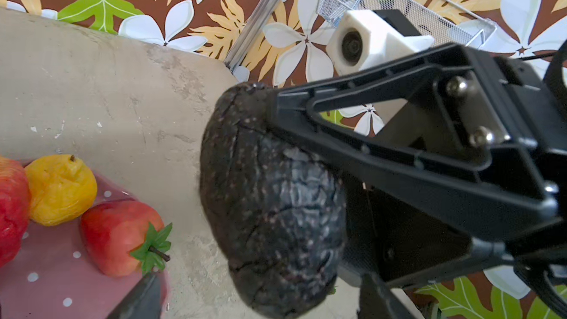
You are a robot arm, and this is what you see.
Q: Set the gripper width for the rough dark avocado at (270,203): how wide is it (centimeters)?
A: It measures about 4.6 centimeters.
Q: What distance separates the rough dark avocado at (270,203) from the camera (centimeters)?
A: Close to 8.6 centimeters.
